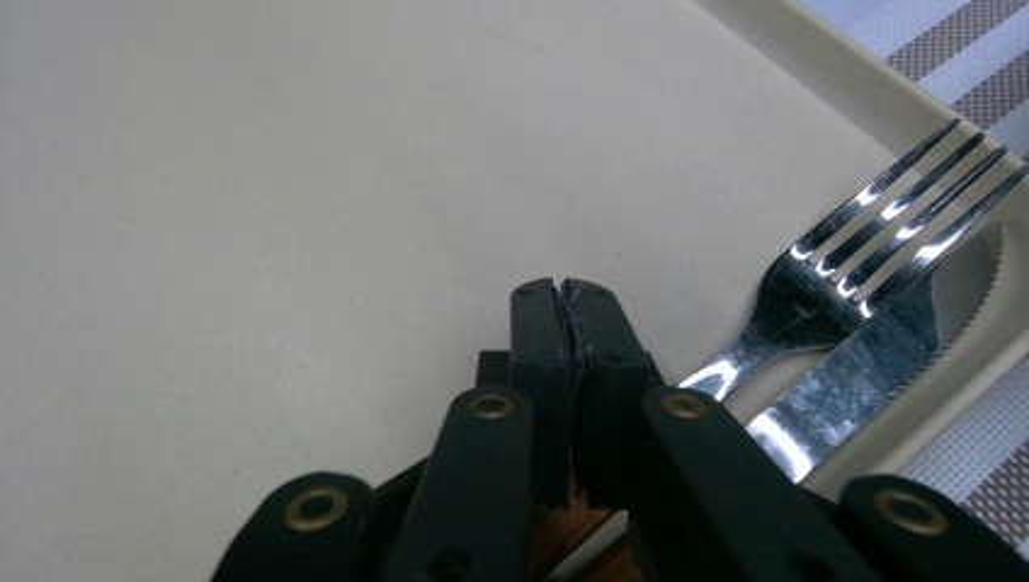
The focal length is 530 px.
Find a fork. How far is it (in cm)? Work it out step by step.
Pixel: (809, 311)
Opposite edges: (814, 229), (880, 309)
Apparent size = sqrt((880 - 814)^2 + (309 - 229)^2) = 104 px
Physical size ≈ 2.4 cm
Depth = focal length * physical size / apparent size = 530 * 2.4 / 104 = 12.2 cm
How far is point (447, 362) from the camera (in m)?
0.125
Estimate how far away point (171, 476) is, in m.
0.118
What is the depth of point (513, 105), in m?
0.155
